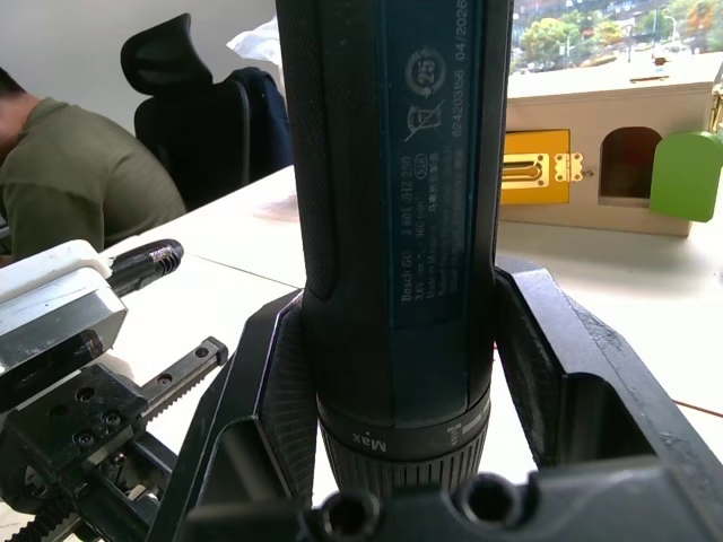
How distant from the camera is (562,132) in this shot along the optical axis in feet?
1.065

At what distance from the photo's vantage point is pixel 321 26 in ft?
0.193

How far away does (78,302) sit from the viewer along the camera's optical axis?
11.5 centimetres

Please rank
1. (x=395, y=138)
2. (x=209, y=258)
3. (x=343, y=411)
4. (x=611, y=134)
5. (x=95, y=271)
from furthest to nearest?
(x=209, y=258), (x=611, y=134), (x=95, y=271), (x=343, y=411), (x=395, y=138)

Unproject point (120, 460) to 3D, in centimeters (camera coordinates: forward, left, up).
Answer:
(14.1, 7.9, -6.2)

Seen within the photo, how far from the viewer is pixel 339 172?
64 millimetres

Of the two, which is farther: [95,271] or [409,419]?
[95,271]

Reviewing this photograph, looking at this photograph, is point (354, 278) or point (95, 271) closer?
point (354, 278)

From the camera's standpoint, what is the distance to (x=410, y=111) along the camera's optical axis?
0.060m

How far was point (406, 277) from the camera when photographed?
68mm

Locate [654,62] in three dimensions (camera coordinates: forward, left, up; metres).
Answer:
(0.331, -0.222, 0.158)

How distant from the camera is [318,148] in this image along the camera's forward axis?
65 millimetres

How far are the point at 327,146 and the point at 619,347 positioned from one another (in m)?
0.051

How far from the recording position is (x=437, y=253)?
68mm

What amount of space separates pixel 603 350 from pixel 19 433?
0.514ft

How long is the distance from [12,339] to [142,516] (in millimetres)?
64

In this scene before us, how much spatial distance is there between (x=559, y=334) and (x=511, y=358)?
0.014m

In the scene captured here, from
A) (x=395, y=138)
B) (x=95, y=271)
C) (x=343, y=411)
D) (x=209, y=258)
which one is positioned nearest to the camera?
(x=395, y=138)

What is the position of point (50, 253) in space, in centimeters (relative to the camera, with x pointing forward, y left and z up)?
(11.8, 8.5, 0.4)

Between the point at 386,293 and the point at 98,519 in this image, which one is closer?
the point at 386,293

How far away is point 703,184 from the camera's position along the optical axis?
0.291 meters

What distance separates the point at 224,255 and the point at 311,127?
17.51 inches

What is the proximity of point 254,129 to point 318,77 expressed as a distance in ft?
3.045
